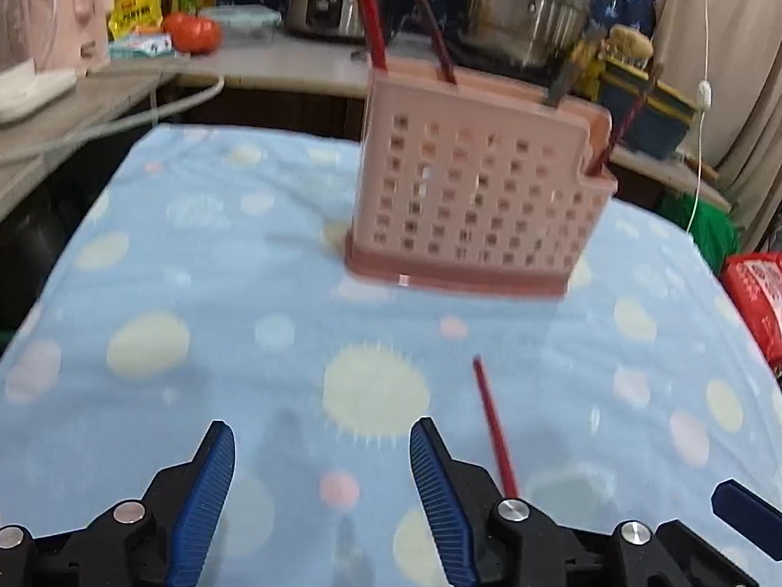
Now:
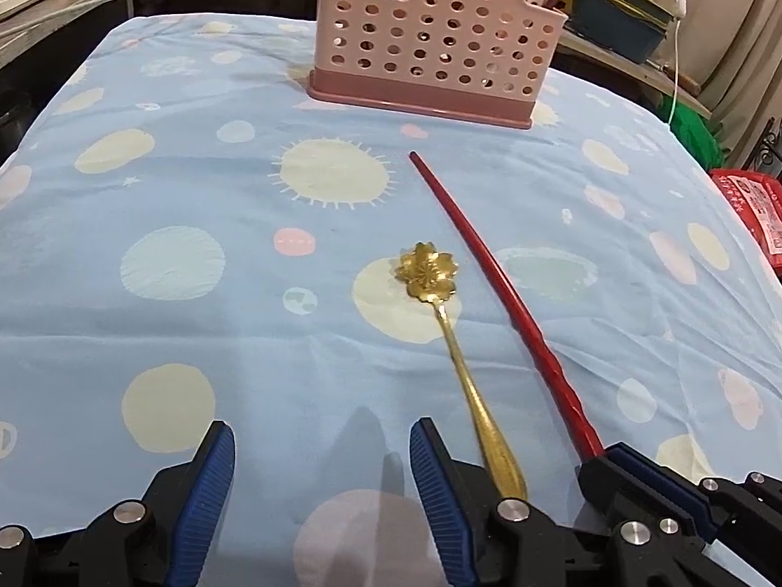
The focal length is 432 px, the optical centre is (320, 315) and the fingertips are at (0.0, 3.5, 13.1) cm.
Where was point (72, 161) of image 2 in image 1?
[103, 349]
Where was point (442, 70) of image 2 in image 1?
[486, 250]
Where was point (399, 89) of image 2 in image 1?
[440, 269]
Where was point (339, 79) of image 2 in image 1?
[380, 259]
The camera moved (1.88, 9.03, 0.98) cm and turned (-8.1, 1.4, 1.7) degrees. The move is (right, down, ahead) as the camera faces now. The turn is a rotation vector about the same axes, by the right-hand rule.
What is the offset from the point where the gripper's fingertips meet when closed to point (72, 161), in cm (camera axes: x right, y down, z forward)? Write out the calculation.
Match in image 1: (103, 349)
Lens distortion: too large to triangulate
Depth by eye ≈ 23.3 cm
Right of the camera ≈ -16.0 cm
Down from the camera ≈ -9.9 cm
Offset = (right, down, depth) - fingertips = (-16.0, -9.9, 23.3) - (0.0, 3.5, 13.1) = (-16.0, -13.4, 10.2) cm
Is that point where the fingertips would close? no
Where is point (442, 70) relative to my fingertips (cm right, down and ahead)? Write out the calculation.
Match in image 1: (486, 250)
Lens distortion: too large to triangulate
Depth by eye ≈ 27.0 cm
Right of the camera ≈ 8.9 cm
Down from the camera ≈ -17.9 cm
Offset = (right, down, depth) - fingertips = (8.9, -17.9, 27.0) - (0.0, 3.5, 13.1) = (8.9, -21.4, 13.9) cm
Is that point where the fingertips would close? no
